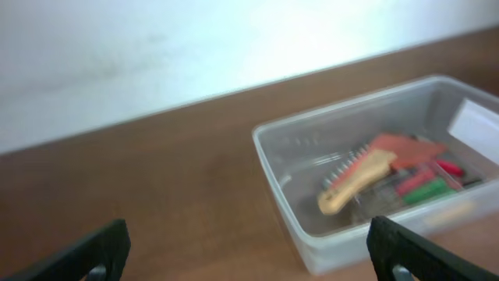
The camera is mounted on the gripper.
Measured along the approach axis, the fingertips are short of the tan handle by 224 mm.
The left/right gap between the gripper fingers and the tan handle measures 169 mm to the right.
